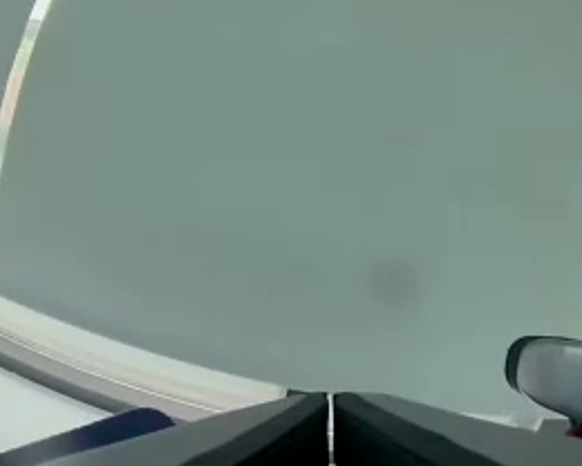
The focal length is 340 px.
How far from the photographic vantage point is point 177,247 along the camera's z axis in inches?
26.32

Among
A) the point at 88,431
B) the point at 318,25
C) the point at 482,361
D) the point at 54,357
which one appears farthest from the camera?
the point at 54,357

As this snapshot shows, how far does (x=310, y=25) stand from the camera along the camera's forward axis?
2.021ft

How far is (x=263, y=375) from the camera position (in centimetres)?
69.7

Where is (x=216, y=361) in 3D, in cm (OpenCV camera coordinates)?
(-16.2, 27.4, 69.3)

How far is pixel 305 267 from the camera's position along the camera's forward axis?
0.673 m

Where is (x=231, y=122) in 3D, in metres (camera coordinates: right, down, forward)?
(-0.117, -0.216, 0.640)

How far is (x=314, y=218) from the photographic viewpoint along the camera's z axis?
66.2cm

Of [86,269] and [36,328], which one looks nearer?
[86,269]

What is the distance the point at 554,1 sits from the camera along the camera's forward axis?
0.596 m

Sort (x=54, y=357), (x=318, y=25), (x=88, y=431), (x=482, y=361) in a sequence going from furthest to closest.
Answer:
(x=54, y=357) → (x=482, y=361) → (x=318, y=25) → (x=88, y=431)

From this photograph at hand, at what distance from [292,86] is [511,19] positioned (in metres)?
0.544

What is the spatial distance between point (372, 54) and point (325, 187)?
0.949ft

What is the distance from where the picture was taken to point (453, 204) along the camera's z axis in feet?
2.163

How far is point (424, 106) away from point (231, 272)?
51.9 cm

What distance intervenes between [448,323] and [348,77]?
0.571 metres

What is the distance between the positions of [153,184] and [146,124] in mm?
122

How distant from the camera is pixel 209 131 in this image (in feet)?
2.108

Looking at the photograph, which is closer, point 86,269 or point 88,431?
point 88,431

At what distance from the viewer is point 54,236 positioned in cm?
66.6

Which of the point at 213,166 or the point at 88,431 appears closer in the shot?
the point at 88,431

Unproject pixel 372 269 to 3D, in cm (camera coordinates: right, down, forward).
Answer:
(16.7, 7.6, 67.4)

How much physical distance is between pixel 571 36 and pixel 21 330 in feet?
5.873
